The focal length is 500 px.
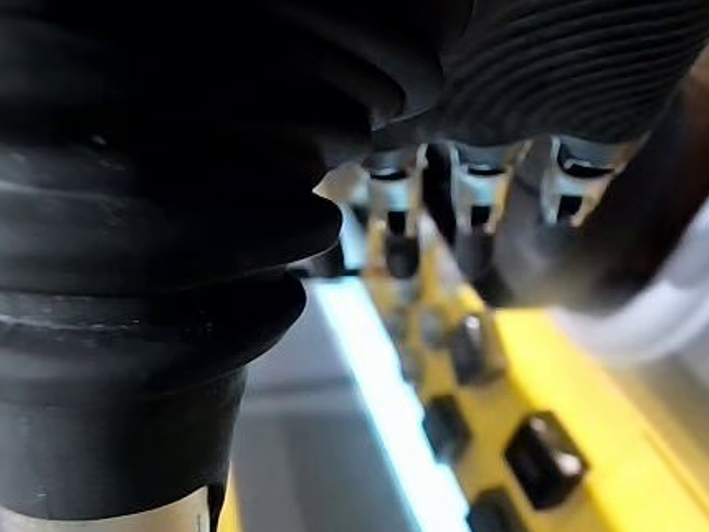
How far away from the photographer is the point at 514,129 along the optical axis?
0.321 ft

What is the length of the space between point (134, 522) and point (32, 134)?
0.058 m

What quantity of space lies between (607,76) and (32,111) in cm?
7.9

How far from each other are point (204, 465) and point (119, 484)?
12 millimetres

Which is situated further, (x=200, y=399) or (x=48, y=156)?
(x=200, y=399)

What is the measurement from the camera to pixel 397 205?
0.550 feet

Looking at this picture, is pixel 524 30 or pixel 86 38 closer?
pixel 86 38

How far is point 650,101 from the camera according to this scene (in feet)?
0.297

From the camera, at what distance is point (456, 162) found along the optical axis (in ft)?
0.495

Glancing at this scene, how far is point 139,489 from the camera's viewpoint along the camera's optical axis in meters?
0.073

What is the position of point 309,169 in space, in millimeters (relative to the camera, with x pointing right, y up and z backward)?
(-5, 12, -68)

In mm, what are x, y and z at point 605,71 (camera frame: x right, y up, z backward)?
(41, 31, -82)

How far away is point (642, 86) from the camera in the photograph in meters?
0.086

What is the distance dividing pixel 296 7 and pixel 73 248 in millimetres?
32

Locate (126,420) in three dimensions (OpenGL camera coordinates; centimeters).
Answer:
(-2.9, -2.0, -6.6)

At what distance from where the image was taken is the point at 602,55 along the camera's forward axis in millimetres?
79

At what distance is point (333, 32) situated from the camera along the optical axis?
2.27 inches

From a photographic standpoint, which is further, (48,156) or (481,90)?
(481,90)

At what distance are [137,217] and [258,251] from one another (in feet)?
0.047

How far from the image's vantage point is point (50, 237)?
52mm
